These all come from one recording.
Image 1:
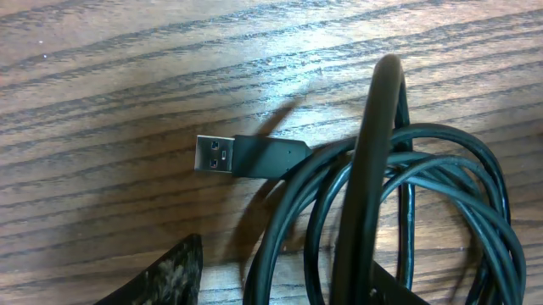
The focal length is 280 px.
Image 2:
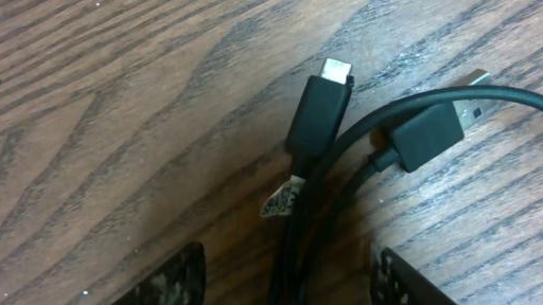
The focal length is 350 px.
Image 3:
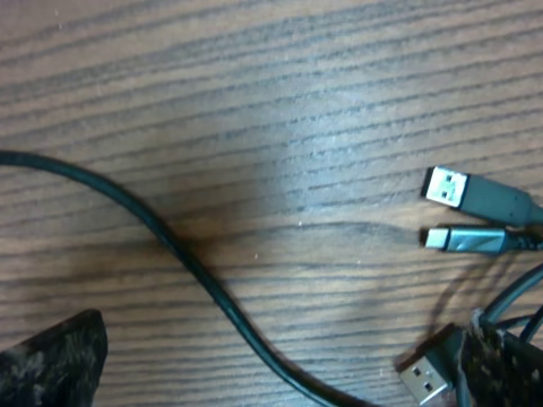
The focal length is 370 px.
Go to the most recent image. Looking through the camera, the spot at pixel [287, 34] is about 12.8 cm away.
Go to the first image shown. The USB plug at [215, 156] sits 9.7 cm from the camera.
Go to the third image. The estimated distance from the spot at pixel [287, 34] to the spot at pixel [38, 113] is 8.8 cm.
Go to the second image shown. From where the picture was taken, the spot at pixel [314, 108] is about 9.4 cm away.
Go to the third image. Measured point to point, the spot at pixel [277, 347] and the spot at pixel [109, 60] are 11.5 cm apart.
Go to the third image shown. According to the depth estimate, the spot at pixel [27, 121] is 12.4 cm from the camera.
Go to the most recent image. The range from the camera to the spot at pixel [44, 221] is 12.5 cm.
